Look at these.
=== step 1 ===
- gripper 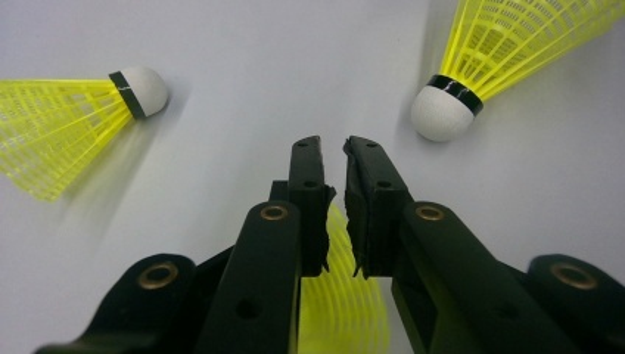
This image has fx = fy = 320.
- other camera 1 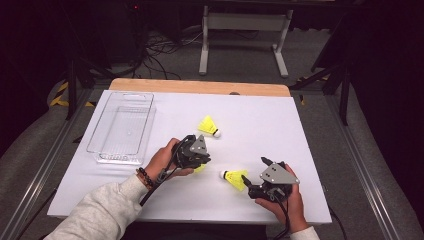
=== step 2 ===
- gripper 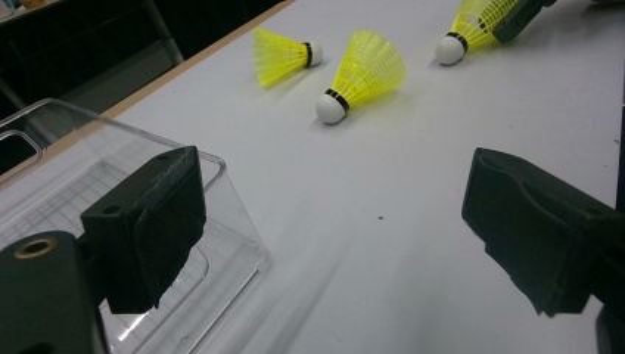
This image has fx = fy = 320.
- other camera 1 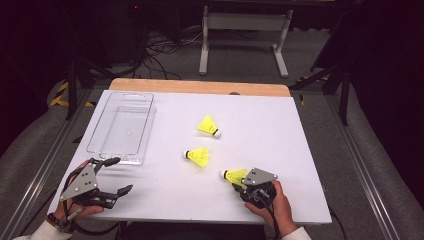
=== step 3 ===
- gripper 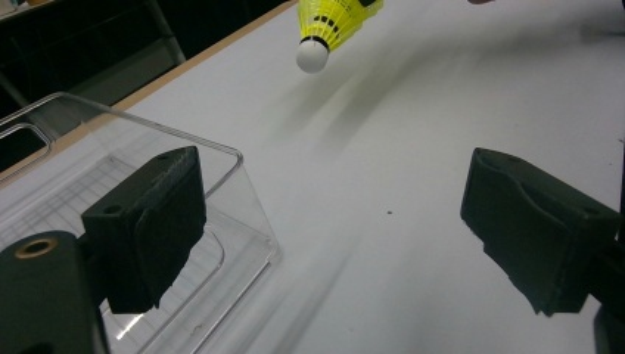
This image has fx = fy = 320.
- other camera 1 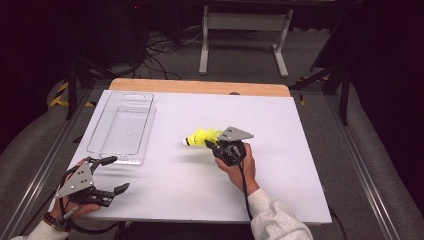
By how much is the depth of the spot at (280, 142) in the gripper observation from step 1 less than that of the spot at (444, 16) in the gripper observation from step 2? 25.1cm.
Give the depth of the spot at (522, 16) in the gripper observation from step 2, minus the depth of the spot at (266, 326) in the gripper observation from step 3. 12.4cm.
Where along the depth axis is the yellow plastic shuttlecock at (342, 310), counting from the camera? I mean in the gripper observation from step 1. 12.7cm.
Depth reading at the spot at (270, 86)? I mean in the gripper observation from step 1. 18.1cm.
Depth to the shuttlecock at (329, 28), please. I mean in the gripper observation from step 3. 27.3cm.
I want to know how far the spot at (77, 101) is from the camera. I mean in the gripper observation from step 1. 15.3cm.
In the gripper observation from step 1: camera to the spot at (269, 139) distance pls 17.0cm.
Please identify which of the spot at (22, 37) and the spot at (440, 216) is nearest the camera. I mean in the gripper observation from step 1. The spot at (440, 216).
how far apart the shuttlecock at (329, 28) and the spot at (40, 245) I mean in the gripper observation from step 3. 26.1cm.
